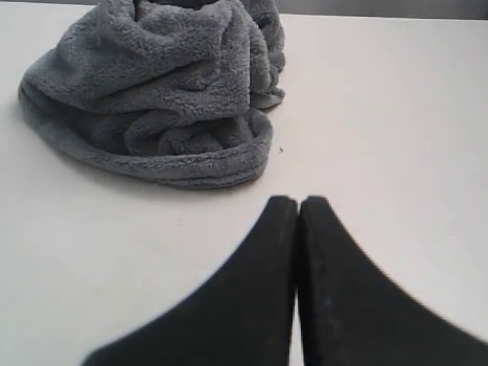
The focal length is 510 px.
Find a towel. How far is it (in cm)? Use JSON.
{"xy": [154, 89], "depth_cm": 37.9}
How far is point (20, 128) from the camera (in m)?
0.442
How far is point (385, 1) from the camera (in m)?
1.136
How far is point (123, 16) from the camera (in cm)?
37.9
